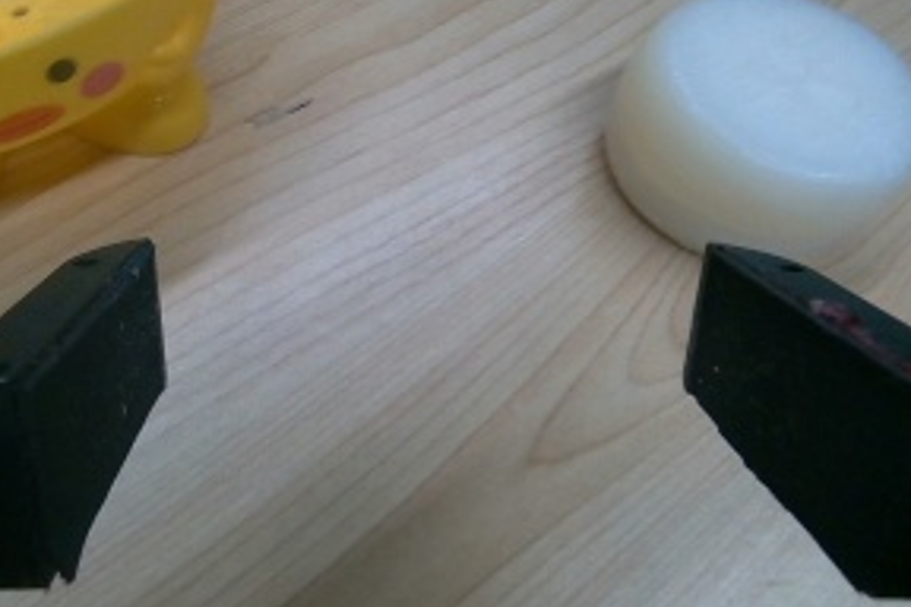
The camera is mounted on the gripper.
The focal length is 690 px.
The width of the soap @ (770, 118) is 6.4 centimeters.
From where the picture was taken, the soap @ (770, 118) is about 14.8 centimeters away.
